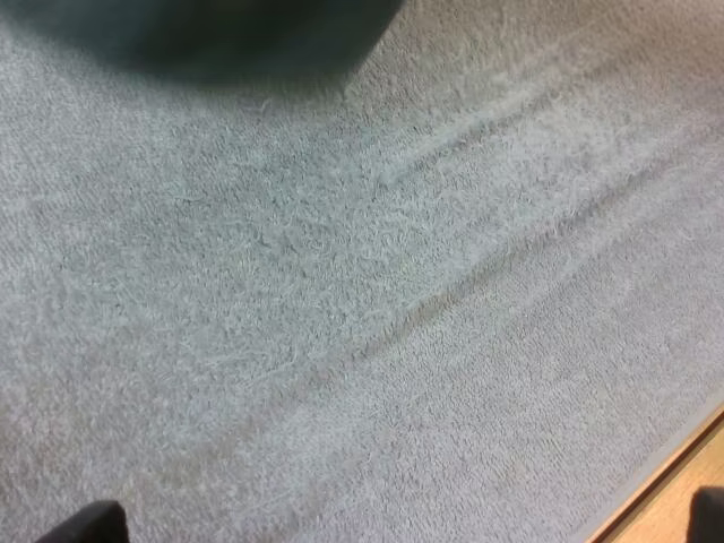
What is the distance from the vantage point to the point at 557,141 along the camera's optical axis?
40.1cm

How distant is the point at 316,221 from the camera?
0.344m

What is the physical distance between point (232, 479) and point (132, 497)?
0.128 ft

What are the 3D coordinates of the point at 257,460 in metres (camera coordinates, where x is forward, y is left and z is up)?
(0.295, 0.051, -0.076)

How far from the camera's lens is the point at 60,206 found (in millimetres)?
312

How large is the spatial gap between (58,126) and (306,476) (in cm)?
19.8

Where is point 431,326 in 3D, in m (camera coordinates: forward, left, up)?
(0.348, -0.028, -0.021)

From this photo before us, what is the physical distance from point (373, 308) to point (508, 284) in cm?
8.0

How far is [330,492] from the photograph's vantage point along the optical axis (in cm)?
30.4

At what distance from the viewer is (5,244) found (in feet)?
0.986

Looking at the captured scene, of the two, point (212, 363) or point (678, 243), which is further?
point (678, 243)

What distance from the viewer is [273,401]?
0.998 feet

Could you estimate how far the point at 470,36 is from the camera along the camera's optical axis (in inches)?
16.00

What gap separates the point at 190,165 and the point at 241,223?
0.038 m

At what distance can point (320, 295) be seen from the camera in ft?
1.084

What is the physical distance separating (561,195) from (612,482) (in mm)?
158

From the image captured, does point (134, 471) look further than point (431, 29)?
No

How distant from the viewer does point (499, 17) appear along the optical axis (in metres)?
0.417

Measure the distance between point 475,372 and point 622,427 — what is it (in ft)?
0.297

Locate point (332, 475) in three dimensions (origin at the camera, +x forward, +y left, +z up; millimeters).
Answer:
(306, 20, -85)
